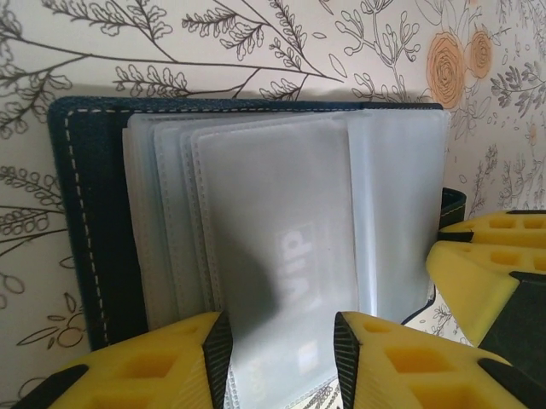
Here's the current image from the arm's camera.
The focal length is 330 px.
What's the distance to the pale card at <294, 256> from the camera position in mm? Leave out the unit.
104

Please tell me the depth of point <223, 119> as seen from the camera. Answer in mm. Leave out the unit.
87

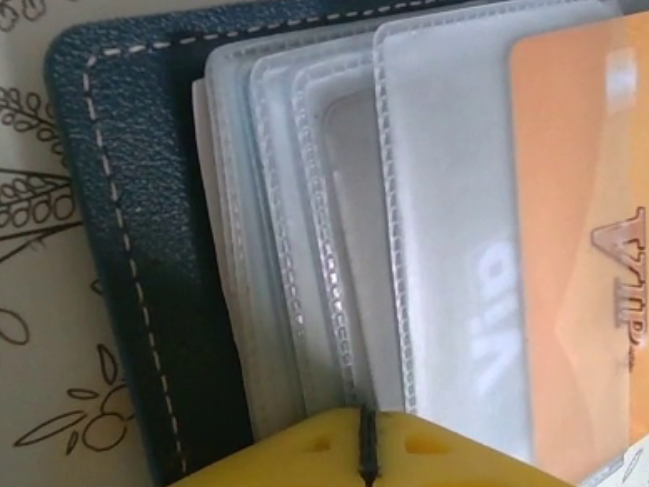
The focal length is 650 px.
What's the distance to point <417, 120> from the camera position in mm? Leave out the unit.
84

Please tell me the depth of the orange credit card at <608, 205> as seen from the camera. Answer in mm. Leave out the unit.
110

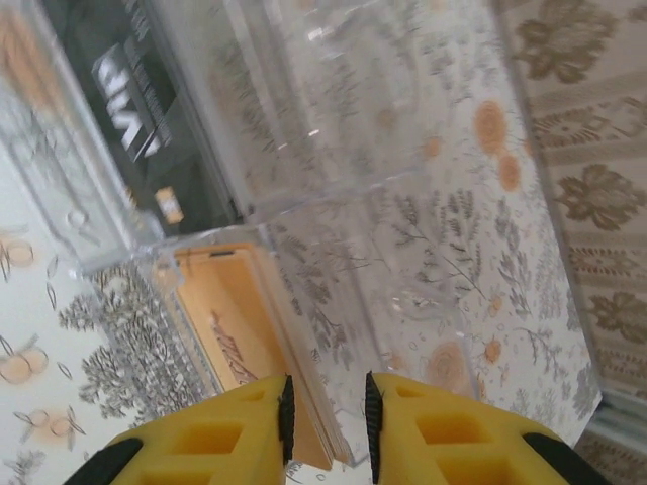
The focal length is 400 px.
What's the distance to the tan card at <227, 323> from the camera position in mm? Leave out the unit.
137

Please tell me the depth of point <484, 102> as seen from the camera. Answer in mm. Leave out the unit.
291

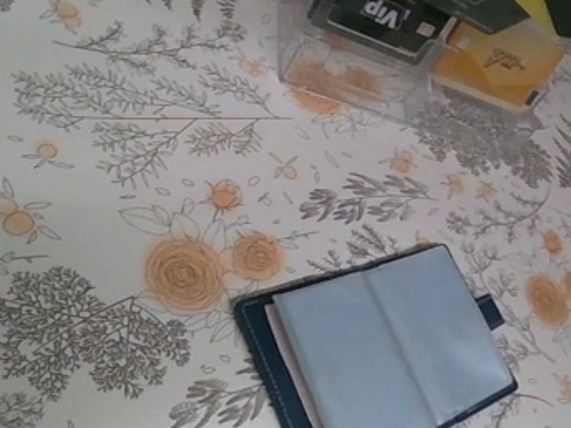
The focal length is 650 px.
What's the distance to point <200, 78> from the camera position in mm? Leave out the unit.
398

Please tell me the depth of point <138, 264> as seen from the camera. Answer in mm. Leave out the unit.
322

